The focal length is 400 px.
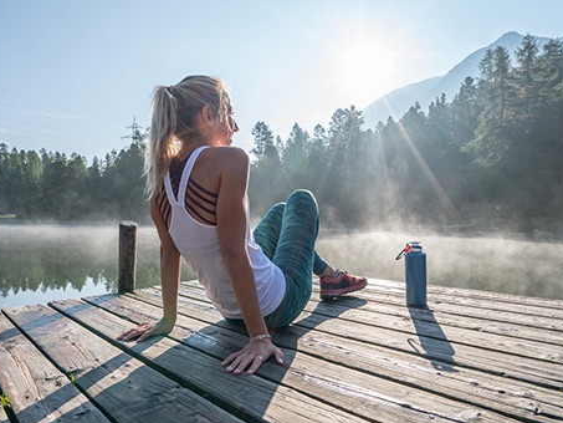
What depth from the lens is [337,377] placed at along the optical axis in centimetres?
162

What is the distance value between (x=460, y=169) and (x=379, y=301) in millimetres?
34954

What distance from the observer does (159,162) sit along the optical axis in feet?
5.87

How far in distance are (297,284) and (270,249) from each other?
1.41 feet

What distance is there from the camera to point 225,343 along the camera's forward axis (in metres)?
2.05

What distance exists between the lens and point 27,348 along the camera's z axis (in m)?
2.04

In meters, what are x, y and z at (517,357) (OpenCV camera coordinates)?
(1.06, 0.66, 1.88)

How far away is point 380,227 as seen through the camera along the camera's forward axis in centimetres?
3256

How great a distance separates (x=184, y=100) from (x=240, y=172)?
18.3 inches

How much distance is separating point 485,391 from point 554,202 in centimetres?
3256

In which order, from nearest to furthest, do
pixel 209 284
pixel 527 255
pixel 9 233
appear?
1. pixel 209 284
2. pixel 527 255
3. pixel 9 233

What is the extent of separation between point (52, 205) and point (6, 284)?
34419 millimetres

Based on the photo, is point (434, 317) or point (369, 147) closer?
point (434, 317)

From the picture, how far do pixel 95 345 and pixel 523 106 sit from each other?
3406cm

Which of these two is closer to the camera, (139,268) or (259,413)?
(259,413)

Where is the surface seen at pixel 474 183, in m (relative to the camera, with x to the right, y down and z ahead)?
(15.02, -2.18, 32.64)

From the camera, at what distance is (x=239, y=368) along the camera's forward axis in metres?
1.62

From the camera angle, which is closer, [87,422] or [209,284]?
[87,422]

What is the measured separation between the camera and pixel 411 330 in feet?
7.57

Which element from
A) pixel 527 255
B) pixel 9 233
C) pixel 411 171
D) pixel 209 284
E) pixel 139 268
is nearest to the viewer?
pixel 209 284

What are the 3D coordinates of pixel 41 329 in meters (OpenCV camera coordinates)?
(-1.49, 0.73, 2.39)

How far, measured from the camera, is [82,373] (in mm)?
1661

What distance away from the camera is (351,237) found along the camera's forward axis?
81.3 ft
